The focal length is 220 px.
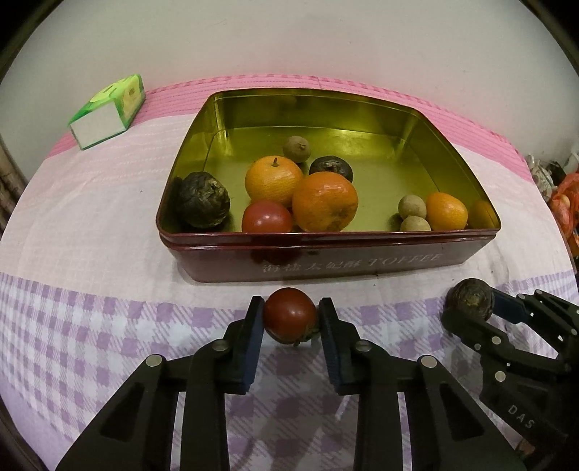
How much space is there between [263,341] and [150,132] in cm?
28.0

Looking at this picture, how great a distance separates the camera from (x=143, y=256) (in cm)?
13.8

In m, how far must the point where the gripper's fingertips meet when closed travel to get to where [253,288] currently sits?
0.02

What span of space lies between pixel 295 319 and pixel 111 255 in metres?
0.15

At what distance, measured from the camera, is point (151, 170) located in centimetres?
18.3

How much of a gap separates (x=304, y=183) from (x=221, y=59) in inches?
14.47

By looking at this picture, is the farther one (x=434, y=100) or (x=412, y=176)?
(x=434, y=100)

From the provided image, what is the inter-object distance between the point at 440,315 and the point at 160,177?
0.862 ft

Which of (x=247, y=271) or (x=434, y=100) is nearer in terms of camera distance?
(x=247, y=271)

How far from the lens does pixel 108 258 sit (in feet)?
0.44

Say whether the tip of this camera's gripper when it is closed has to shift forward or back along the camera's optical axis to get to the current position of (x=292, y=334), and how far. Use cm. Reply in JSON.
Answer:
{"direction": "back", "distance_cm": 2.6}

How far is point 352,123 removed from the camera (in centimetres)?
22.1

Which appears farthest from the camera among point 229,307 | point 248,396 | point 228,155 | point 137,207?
point 228,155

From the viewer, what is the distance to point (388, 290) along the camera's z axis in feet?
0.45

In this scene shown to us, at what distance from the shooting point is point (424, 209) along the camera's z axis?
0.15 metres

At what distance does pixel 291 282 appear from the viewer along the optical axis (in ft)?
0.45

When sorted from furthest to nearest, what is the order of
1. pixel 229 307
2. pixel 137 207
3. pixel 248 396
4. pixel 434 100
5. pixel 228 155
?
pixel 434 100, pixel 228 155, pixel 137 207, pixel 229 307, pixel 248 396

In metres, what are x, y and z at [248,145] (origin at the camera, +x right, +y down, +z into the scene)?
(-0.041, -0.099, 0.205)

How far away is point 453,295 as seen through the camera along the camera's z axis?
0.411 ft

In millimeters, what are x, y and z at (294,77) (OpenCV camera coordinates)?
(9, -301, 320)

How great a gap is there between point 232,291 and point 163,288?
0.05 meters

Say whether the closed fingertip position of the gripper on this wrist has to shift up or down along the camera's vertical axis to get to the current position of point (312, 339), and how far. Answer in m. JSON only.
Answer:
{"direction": "down", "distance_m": 0.020}

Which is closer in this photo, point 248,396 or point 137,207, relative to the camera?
point 248,396

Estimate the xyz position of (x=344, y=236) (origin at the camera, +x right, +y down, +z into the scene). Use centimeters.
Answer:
(2.5, -0.4, 9.9)

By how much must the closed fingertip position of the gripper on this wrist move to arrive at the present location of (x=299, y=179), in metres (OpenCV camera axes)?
(0.007, -0.079, 0.015)

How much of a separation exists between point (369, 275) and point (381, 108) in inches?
7.49

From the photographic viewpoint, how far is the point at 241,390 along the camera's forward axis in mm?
63
